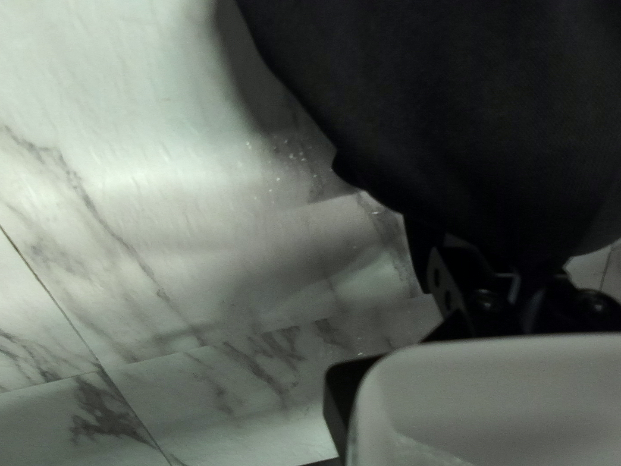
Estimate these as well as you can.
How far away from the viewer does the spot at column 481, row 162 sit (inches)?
I'd say 5.0 in.
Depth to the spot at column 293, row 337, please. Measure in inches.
About 10.8 in from the camera.
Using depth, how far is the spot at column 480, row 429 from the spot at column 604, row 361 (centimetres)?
It comes to 2.7 cm.
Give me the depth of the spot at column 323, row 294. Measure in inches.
I'd say 10.2 in.
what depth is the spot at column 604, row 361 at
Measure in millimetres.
Depth: 77 mm.
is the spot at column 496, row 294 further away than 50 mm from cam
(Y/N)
Y.
